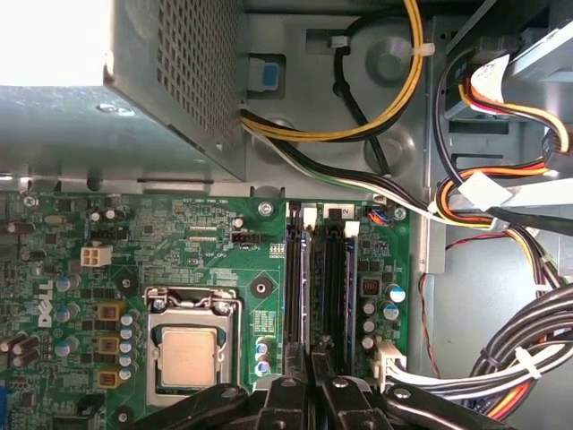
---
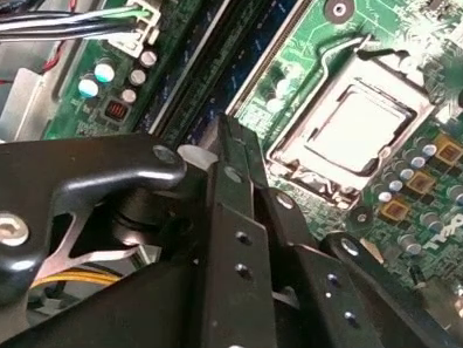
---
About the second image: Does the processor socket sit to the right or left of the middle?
Right
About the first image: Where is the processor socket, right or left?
Left
